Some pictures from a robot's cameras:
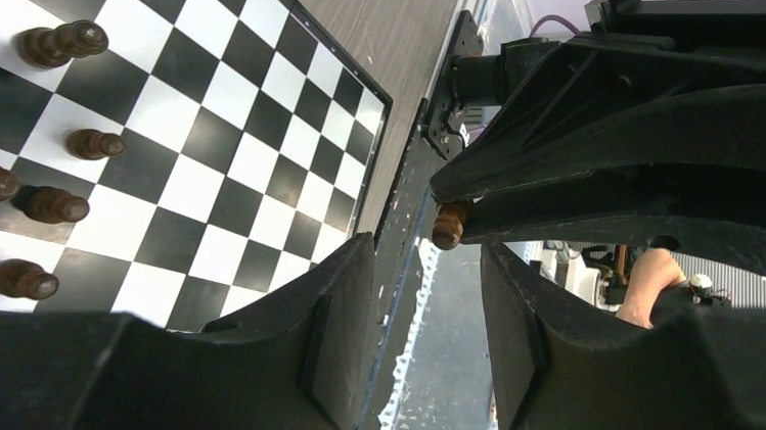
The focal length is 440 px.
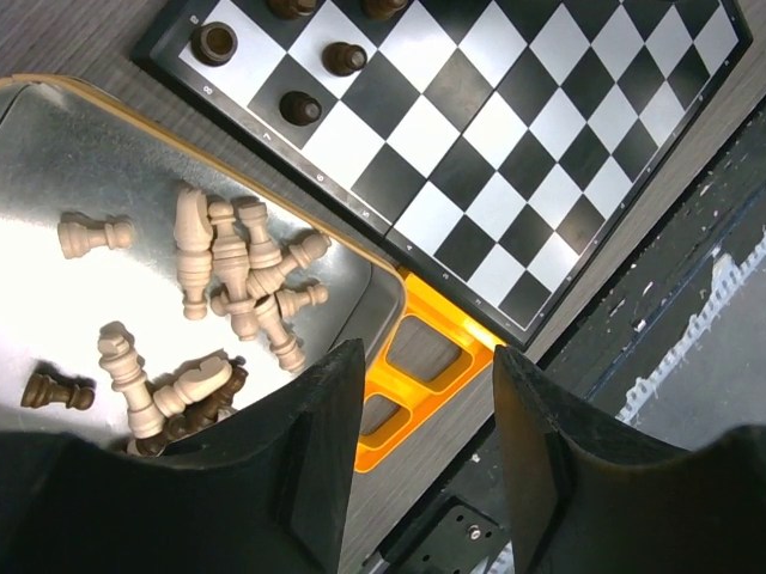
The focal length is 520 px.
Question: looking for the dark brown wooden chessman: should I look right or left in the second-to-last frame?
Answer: Left.

